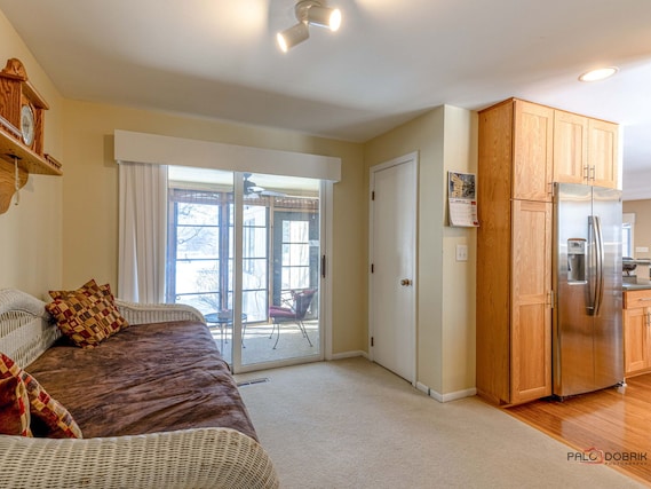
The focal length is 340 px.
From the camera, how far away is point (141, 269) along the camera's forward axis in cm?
273

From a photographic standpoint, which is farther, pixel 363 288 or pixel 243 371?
pixel 363 288

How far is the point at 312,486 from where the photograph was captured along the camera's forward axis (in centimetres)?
175

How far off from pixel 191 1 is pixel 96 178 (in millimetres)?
1771

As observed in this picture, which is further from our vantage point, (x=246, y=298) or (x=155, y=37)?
(x=246, y=298)

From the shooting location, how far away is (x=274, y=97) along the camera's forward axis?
8.54 ft

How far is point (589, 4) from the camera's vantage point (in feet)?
5.19

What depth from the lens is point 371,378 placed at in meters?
3.18

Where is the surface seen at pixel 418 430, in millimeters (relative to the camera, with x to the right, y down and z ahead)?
(621, 1252, 2301)

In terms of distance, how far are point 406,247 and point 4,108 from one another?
285cm

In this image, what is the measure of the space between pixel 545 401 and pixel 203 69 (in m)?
3.57

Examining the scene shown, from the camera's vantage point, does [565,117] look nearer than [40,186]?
No

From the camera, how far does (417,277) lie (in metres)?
3.01

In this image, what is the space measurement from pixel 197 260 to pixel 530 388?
2.97m

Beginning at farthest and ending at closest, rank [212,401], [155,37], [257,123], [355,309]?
[355,309], [257,123], [155,37], [212,401]

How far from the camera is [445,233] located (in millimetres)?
2751

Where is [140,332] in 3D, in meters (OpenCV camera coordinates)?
(-1.27, 0.60, 2.24)

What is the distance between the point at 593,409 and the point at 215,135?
12.6ft

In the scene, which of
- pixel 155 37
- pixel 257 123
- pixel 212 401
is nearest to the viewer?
pixel 212 401

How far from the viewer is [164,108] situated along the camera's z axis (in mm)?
2759

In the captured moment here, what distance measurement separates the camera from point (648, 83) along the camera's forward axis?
2363mm

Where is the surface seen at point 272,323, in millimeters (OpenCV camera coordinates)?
(-546, 810, 3426)

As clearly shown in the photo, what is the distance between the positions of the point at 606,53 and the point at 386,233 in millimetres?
2014
